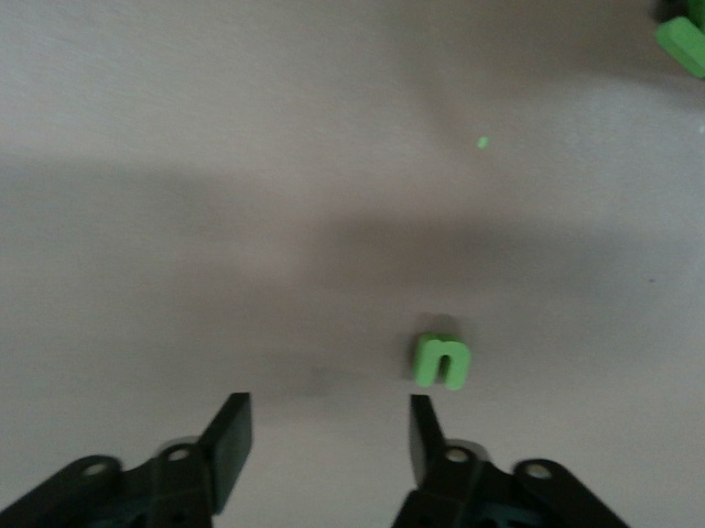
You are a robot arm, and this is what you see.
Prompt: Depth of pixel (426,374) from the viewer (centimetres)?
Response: Its depth is about 19.8cm.

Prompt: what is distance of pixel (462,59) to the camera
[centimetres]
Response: Around 17.0cm.

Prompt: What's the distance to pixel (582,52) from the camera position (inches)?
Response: Its depth is about 6.9in.

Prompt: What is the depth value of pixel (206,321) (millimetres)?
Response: 182mm from the camera.

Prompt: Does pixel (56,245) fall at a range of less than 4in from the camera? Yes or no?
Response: no

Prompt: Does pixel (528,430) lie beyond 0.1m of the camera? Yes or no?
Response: yes

